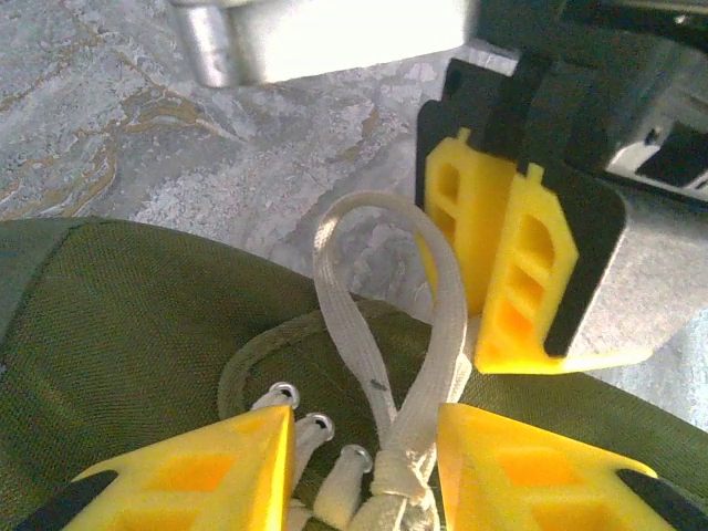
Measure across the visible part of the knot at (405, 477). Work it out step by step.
Actual size ≈ 1.1 cm
Endpoints: (373, 468), (426, 483)
Size in the image = sqrt((426 - 373)^2 + (483 - 468)^2) = 55 px
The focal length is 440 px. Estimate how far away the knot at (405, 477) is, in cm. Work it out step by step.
Distance = focal length * actual size / size in the image = 440 * 1.1 / 55 = 8.8 cm
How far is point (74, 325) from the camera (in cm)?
11.1
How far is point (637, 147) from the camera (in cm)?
6.7
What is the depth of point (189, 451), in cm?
7.1
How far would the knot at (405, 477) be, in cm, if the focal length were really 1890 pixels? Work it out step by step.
Distance = focal length * actual size / size in the image = 1890 * 1.1 / 55 = 37.8 cm
